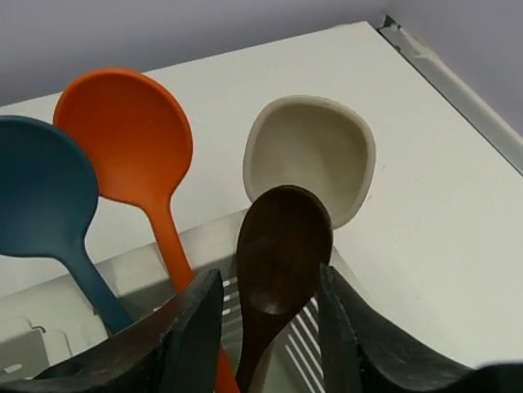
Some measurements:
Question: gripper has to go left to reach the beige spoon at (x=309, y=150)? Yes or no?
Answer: no

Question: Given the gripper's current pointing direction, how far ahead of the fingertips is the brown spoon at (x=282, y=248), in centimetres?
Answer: 2.1

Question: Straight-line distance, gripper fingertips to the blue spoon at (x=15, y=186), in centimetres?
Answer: 8.1

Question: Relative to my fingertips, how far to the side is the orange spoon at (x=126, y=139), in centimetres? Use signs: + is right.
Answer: -4.7

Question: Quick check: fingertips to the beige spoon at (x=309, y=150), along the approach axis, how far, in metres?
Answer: 0.048

